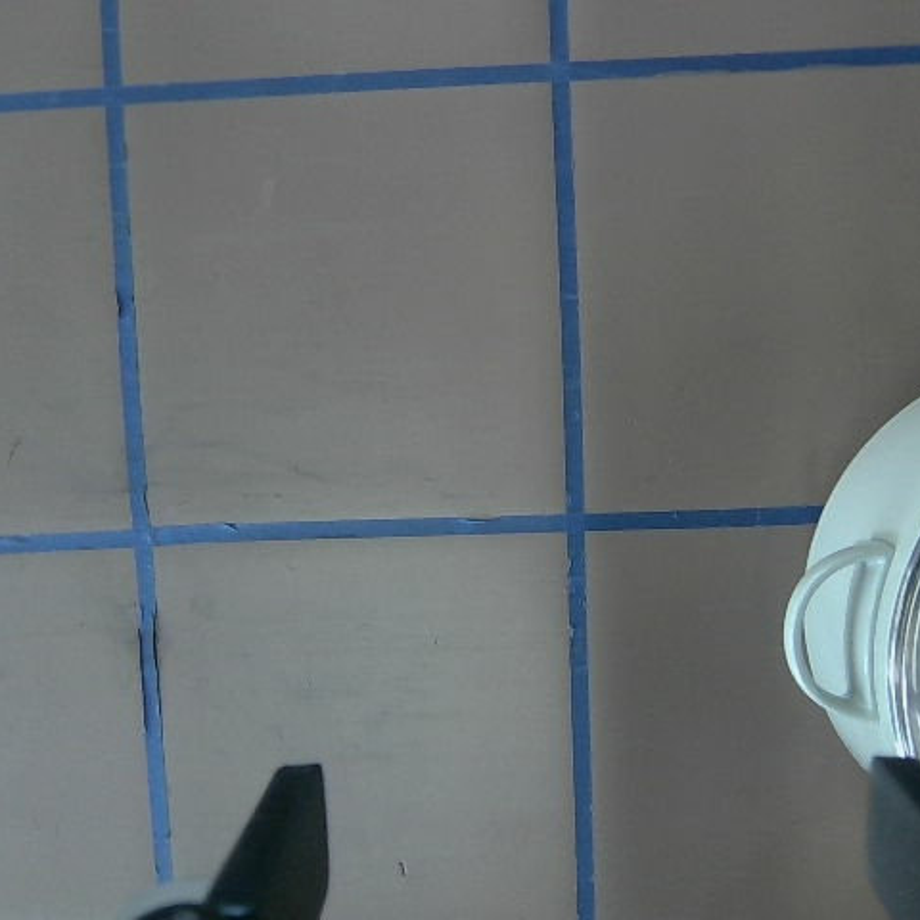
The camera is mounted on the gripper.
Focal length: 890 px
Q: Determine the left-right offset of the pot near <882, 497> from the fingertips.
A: 14.5cm to the right
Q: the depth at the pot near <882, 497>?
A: 38.7cm
